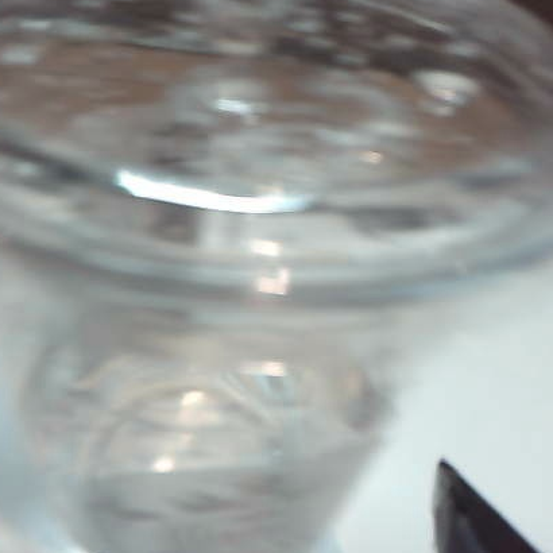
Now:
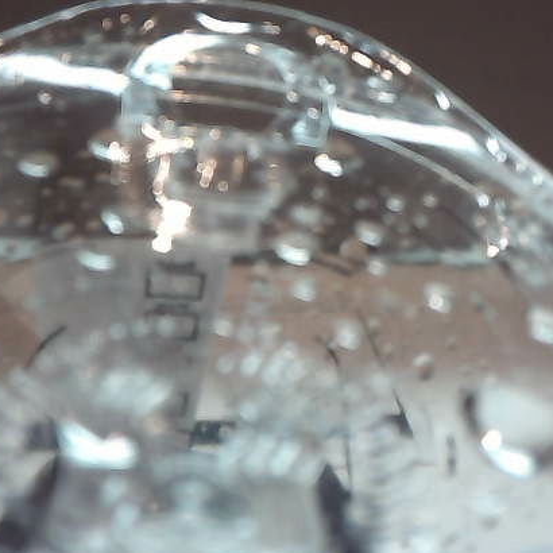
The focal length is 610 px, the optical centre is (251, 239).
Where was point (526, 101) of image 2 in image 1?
out of view
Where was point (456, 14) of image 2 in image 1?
out of view
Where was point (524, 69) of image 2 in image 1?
out of view
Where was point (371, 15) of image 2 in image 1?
out of view
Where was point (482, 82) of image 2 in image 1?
out of view
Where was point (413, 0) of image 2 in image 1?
out of view
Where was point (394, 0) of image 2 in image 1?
out of view
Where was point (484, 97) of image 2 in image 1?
out of view
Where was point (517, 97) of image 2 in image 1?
out of view
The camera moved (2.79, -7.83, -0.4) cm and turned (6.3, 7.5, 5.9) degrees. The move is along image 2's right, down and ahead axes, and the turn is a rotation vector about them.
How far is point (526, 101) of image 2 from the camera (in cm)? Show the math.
Same point in image 1: out of view, so can't triangulate
Depth ≈ 35.5 cm
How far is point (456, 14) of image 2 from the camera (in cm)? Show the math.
Same point in image 1: out of view, so can't triangulate
Depth ≈ 31.8 cm
